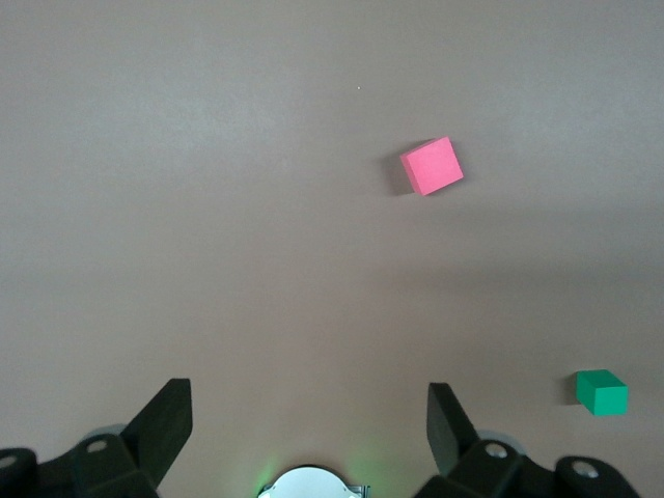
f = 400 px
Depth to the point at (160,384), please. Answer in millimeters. 684
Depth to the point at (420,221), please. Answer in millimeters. 610
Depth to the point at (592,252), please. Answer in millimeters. 616
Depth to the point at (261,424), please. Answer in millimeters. 698
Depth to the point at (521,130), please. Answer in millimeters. 576
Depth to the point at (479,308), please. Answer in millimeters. 640
